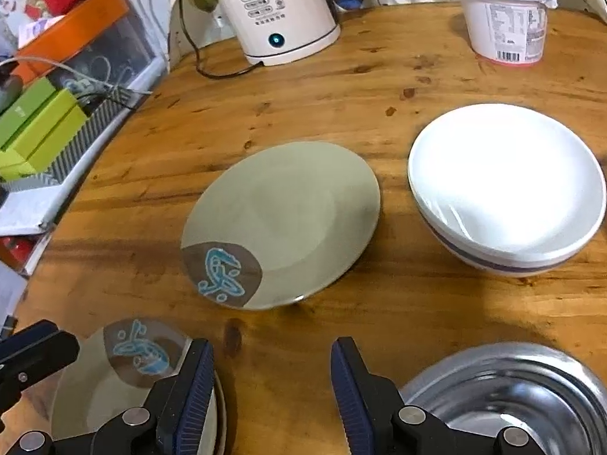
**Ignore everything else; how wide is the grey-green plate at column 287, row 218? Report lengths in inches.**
approx. 5.8 in

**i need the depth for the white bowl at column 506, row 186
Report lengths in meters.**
approx. 0.176 m

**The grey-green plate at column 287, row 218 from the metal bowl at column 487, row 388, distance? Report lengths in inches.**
approx. 6.9 in

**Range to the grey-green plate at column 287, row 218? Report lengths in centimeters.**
approx. 25.6 cm

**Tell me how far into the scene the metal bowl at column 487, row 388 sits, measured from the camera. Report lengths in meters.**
approx. 0.131 m

